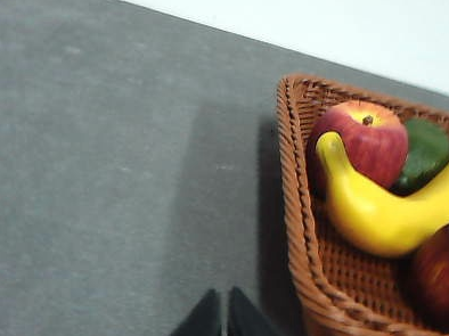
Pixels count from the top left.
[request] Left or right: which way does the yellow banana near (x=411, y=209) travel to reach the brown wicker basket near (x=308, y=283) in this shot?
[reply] Left
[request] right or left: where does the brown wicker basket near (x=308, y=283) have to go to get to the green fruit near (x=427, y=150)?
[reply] Right
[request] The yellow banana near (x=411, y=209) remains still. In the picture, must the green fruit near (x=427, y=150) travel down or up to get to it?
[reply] Down
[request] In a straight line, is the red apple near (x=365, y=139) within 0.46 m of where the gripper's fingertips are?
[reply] Yes
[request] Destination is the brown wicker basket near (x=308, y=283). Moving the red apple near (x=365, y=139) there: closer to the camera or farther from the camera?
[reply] Closer
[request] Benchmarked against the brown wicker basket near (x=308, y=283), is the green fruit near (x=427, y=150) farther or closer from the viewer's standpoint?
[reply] Farther
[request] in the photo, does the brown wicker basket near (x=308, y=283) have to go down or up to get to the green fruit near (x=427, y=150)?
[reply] Up
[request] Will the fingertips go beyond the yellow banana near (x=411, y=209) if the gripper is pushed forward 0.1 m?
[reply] No
